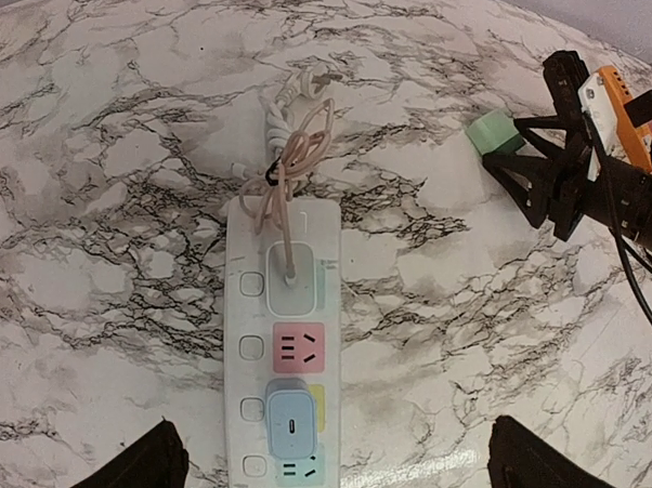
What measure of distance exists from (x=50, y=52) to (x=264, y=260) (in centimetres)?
32.8

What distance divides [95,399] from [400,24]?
0.453m

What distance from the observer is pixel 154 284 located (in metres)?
0.254

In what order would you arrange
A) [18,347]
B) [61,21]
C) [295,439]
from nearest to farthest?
[295,439] < [18,347] < [61,21]

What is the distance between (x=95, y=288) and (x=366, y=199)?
0.228 meters

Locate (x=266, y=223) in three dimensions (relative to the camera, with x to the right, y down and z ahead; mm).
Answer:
(-40, -14, 243)

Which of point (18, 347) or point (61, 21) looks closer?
point (18, 347)

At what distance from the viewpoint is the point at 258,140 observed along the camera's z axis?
288 millimetres

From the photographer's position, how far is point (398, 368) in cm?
27.2

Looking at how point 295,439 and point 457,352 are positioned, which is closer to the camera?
point 295,439

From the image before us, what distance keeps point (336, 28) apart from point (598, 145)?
0.863 feet

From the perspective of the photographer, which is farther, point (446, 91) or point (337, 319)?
point (446, 91)

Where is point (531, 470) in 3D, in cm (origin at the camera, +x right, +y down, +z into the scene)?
(4.8, 5.2, 6.5)

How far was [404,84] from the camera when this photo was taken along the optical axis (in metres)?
0.323

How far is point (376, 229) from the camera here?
290 mm

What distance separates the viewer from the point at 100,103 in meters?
0.272

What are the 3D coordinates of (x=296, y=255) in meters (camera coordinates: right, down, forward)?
(-0.020, 0.008, 0.243)

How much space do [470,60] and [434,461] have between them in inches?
15.78

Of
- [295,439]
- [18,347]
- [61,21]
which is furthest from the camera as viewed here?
[61,21]

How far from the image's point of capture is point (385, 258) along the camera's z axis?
28.7 centimetres

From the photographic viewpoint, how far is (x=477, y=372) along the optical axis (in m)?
0.281

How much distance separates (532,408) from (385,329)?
174 mm

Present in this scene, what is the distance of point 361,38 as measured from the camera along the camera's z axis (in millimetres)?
327
